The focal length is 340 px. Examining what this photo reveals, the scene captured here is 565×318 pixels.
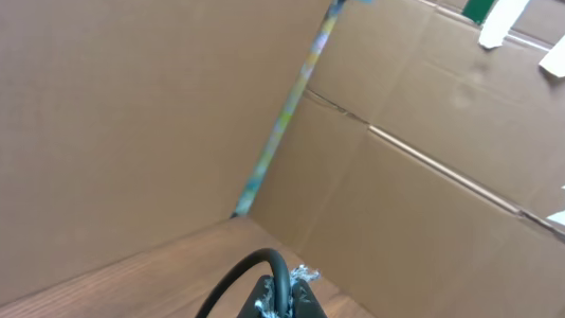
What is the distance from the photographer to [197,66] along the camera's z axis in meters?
0.635

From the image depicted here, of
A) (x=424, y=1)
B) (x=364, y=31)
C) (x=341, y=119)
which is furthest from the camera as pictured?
(x=341, y=119)

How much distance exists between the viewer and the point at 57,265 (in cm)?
61.3

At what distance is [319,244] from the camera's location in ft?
3.249

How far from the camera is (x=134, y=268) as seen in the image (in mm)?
740

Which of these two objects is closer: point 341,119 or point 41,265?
point 41,265

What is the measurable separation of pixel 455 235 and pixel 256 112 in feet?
1.838

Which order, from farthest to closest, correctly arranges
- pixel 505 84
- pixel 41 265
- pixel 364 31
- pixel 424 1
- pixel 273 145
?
pixel 273 145 → pixel 364 31 → pixel 424 1 → pixel 505 84 → pixel 41 265

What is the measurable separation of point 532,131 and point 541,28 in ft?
0.652

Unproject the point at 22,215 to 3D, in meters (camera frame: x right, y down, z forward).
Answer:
(-0.391, 0.085, 0.515)

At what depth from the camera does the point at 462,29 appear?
28.77 inches

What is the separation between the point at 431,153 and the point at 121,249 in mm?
724

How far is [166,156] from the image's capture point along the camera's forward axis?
69.5cm

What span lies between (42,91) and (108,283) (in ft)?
1.337

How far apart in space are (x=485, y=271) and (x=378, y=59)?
1.813 ft

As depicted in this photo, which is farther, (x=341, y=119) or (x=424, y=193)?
(x=341, y=119)

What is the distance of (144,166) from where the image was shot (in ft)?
2.166

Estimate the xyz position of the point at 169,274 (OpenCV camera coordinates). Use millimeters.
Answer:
(-254, 259, 767)

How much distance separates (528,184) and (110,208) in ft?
2.738

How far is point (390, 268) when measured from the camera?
2.891 feet

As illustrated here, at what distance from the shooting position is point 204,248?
0.891 meters

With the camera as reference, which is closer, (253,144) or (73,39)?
(73,39)

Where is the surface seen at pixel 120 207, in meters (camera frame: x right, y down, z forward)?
(-0.313, 0.093, 0.663)
